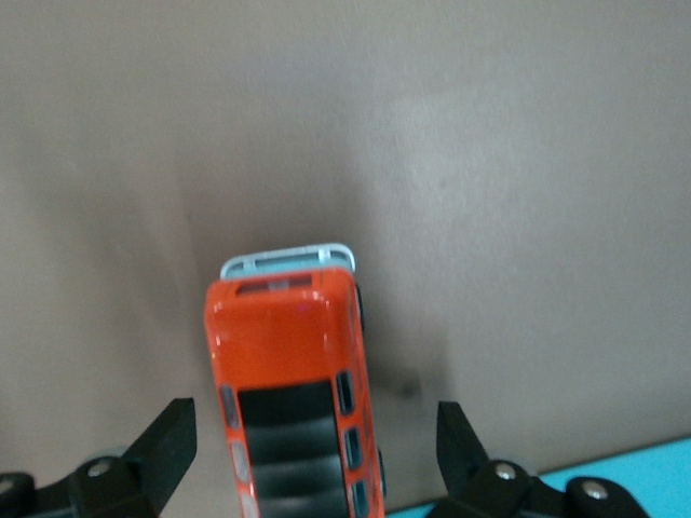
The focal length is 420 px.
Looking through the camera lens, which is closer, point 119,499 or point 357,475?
point 119,499

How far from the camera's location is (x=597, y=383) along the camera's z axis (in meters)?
0.18

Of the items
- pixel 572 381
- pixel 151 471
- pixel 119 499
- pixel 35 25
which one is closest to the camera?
pixel 119 499

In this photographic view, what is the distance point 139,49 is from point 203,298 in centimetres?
9.7

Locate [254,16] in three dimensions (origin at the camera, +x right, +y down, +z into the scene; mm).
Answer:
(-35, -90, 153)

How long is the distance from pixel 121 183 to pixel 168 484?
0.359 feet

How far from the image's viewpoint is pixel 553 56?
6.24 inches

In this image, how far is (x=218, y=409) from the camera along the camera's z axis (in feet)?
0.58

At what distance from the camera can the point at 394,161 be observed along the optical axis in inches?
6.41

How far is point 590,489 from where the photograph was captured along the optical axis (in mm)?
96

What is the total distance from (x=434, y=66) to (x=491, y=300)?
0.313ft

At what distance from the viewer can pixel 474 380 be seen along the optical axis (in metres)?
0.18

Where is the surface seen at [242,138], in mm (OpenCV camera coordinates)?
(-41, -47, 160)

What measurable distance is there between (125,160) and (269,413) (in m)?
0.11

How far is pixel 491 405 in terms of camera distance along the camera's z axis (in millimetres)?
180

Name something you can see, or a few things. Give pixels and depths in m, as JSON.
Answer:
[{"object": "bus", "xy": [294, 390], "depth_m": 0.121}, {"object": "box", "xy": [646, 473], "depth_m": 0.174}]

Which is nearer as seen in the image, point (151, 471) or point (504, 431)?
point (151, 471)

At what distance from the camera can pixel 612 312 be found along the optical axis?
17.5 centimetres
